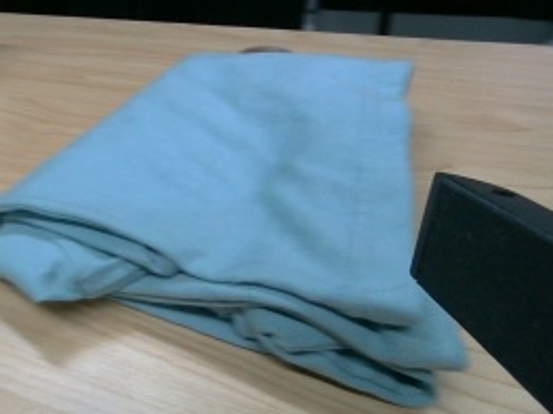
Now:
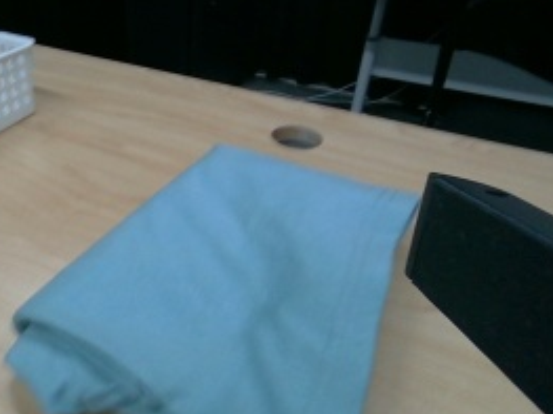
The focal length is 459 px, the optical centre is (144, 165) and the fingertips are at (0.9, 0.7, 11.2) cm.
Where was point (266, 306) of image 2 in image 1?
[278, 164]
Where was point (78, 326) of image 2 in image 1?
[65, 205]
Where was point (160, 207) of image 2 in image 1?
[141, 103]
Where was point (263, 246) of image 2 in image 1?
[262, 116]
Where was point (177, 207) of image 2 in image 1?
[159, 100]
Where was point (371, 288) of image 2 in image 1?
[390, 125]
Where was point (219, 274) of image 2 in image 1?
[218, 147]
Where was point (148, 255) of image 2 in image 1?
[134, 141]
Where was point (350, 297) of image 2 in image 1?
[370, 135]
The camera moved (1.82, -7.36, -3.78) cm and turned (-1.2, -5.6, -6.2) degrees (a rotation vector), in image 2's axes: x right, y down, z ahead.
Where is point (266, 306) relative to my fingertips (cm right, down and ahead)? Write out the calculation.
Same point in image 1: (278, 164)
Lens distortion: small
Without the rotation = (278, 164) rotated by (1.2, 5.6, 6.2) degrees = (328, 172)
Disparity in y = 172 - 306 = -134 px
Pixels from centre = 172 - 165 = 7 px
Depth = (focal length * move down - pixels from centre * move ahead) / disparity = (459 * (-7.36) - 7 * (-3.78)) / (-134) = (-3378.24 - (-26.46)) / (-134) = -3351.78 / (-134) = 25.0 cm
Right of the camera = (x - centre x) * depth / focal length = (266 - 144) * 25.0 / 459 = 6.6 cm
Down from the camera = (y - centre y) * depth / focal length = (306 - 165) * 25.0 / 459 = 7.7 cm
Offset = (right, down, depth) - fingertips = (6.6, 7.7, 25.0) - (0.9, 0.7, 11.2) = (5.7, 7.0, 13.8) cm
Between the fingers? no
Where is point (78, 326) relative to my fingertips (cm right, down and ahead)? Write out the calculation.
Same point in image 1: (65, 205)
Lens distortion: small
Without the rotation = (65, 205) rotated by (1.2, 5.6, 6.2) degrees = (107, 189)
Disparity in y = 189 - 326 = -137 px
Pixels from centre = 189 - 165 = 24 px
Depth = (focal length * move down - pixels from centre * move ahead) / disparity = (459 * (-7.36) - 24 * (-3.78)) / (-137) = (-3378.24 - (-90.72)) / (-137) = -3287.52 / (-137) = 24.0 cm
Right of the camera = (x - centre x) * depth / focal length = (78 - 144) * 24.0 / 459 = -3.5 cm
Down from the camera = (y - centre y) * depth / focal length = (326 - 165) * 24.0 / 459 = 8.4 cm
Offset = (right, down, depth) - fingertips = (-3.5, 8.4, 24.0) - (0.9, 0.7, 11.2) = (-4.4, 7.7, 12.8) cm
Between the fingers? no
